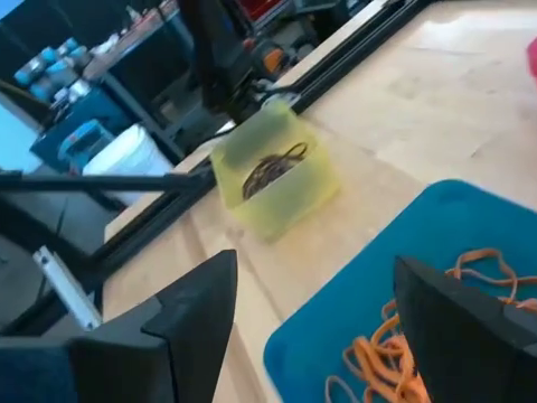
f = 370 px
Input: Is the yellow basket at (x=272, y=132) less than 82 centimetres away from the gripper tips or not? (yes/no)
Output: Yes.
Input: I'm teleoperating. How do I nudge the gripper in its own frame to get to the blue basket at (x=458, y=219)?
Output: 11.2 centimetres to the right, then 4.5 centimetres down, then 14.2 centimetres forward.
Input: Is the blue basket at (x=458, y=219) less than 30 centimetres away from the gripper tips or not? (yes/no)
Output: Yes.
